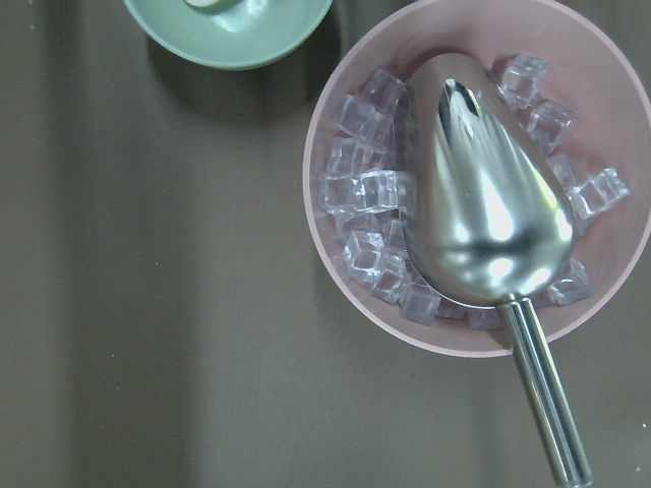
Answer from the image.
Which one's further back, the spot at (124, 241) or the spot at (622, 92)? The spot at (124, 241)
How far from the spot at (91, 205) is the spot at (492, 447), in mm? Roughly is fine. 353 millimetres
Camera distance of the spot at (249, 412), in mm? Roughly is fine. 353 millimetres
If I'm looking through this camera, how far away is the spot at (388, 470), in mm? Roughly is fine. 362 millimetres
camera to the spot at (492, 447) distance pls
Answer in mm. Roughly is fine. 367 millimetres
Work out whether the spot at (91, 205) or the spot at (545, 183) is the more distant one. The spot at (91, 205)
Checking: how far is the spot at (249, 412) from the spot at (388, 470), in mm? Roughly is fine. 116 millimetres
